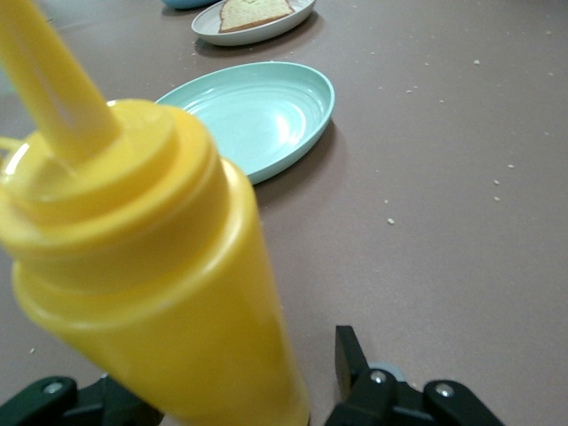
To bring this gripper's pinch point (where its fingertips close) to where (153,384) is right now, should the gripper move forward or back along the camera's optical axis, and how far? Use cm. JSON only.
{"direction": "back", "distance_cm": 9.1}

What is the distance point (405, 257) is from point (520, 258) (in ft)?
0.201

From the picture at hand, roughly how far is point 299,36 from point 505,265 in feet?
1.343

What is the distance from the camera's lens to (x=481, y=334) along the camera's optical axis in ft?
0.546

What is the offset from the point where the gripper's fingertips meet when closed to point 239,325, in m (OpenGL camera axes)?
(0.000, 0.035, 0.088)

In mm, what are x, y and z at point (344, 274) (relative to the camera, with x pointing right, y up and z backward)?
(35, -36, -205)

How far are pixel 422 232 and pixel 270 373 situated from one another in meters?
0.149

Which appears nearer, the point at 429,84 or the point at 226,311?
the point at 226,311

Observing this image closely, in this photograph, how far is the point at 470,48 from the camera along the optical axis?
1.173ft

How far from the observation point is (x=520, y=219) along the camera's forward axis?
0.674 ft

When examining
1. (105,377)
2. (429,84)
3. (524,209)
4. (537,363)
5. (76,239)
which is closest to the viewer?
(76,239)

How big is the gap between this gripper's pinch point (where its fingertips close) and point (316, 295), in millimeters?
48

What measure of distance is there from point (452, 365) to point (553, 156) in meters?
0.170

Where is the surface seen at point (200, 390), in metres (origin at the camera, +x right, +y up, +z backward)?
(-0.020, -0.042, -0.081)

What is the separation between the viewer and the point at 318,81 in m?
0.329

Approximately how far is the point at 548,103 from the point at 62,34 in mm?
925

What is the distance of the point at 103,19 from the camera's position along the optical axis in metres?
0.789

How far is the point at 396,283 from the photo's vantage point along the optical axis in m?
0.194

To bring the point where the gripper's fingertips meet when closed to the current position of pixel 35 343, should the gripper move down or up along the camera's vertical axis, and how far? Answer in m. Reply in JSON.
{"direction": "down", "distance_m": 0.023}

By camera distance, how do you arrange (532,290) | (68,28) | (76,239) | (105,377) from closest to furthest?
(76,239) < (105,377) < (532,290) < (68,28)

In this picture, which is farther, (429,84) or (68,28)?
(68,28)

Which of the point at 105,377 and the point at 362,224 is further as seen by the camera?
the point at 362,224

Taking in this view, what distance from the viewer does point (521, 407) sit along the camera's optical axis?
0.472 ft

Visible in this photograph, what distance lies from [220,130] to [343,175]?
141 mm

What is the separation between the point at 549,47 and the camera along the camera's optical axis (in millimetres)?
328

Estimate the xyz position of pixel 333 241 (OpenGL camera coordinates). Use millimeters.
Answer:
(31, -18, -224)

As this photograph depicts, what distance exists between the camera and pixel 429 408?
0.099 meters
